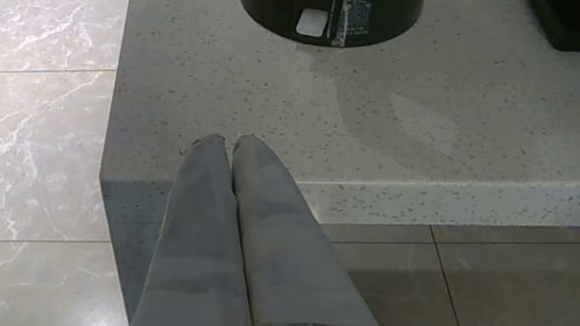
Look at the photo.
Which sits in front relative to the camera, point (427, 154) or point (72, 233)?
Looks like point (427, 154).
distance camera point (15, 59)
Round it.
That's 1.8 metres.
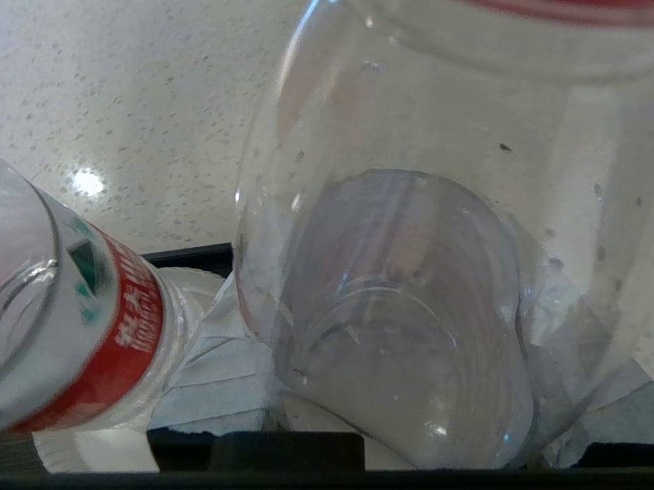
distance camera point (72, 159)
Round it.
That's 0.2 metres.
